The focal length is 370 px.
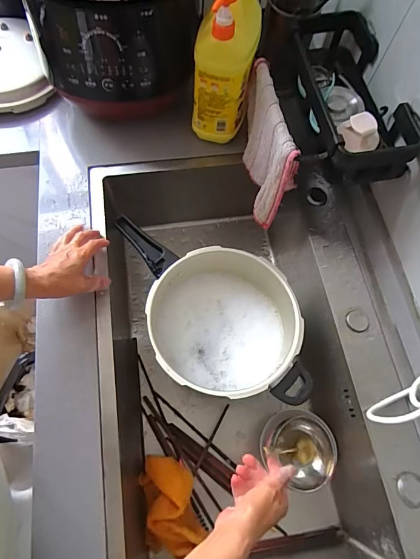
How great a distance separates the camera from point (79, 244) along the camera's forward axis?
1.844 feet

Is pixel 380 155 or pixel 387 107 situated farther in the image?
pixel 387 107

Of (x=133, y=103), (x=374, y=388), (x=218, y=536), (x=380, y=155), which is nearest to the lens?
(x=218, y=536)

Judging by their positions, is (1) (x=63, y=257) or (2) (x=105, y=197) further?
(2) (x=105, y=197)

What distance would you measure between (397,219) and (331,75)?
0.822ft

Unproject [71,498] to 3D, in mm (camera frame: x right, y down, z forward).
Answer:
(-190, 297, 490)

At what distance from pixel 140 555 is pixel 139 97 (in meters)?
0.766

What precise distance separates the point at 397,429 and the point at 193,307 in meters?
0.389

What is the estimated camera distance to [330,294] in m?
0.617

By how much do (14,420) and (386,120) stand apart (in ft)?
2.486

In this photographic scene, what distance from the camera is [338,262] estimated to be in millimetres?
645

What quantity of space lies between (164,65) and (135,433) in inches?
25.50

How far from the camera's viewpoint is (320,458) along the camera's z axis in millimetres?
612

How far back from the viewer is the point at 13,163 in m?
0.709

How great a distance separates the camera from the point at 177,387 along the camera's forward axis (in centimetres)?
72.8

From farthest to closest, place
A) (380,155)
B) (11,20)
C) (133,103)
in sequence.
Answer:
(11,20) → (133,103) → (380,155)

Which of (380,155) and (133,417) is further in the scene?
(133,417)

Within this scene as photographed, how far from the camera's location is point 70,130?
0.745 meters

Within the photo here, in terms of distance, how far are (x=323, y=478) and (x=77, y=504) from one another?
1.249 ft

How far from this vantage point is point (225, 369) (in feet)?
2.237

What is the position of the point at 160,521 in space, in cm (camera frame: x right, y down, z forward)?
(-8.2, 39.2, 59.1)

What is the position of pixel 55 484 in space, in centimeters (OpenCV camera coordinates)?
(-21.6, 28.4, 49.9)

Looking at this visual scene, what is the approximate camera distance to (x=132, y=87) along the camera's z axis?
0.612 metres
